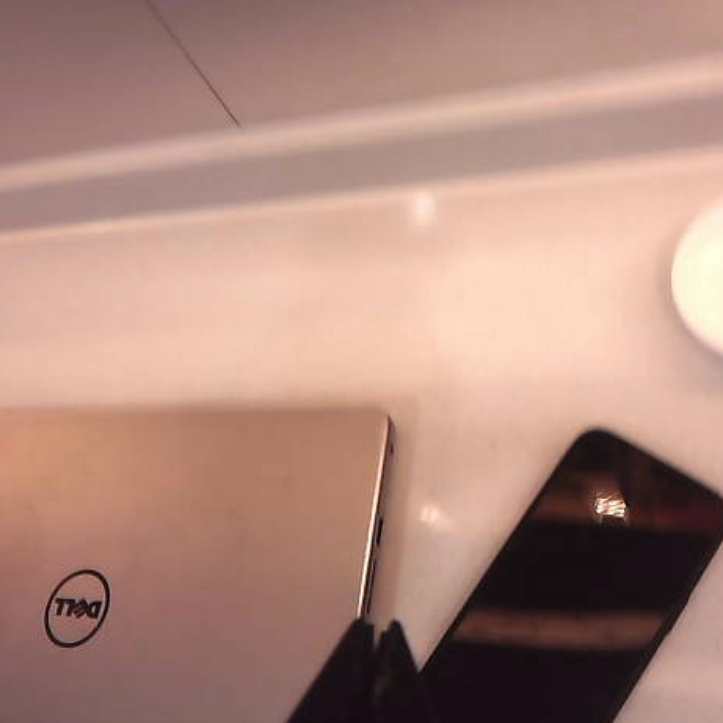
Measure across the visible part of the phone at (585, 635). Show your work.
Physical size ≈ 8.2 cm
Endpoints: (485, 573), (643, 671)
Size in the image = √((643 - 485)² + (671 - 573)²) = 186 px
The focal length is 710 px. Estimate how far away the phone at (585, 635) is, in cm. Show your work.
Distance from the camera = focal length × physical size / size in the image = 710 × 8.2 / 186 = 31.3 cm
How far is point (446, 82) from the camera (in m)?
0.415
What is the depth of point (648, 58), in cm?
39.0
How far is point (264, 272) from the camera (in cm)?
48.5
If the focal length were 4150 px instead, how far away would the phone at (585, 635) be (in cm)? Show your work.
Distance from the camera = focal length × physical size / size in the image = 4150 × 8.2 / 186 = 183.0 cm
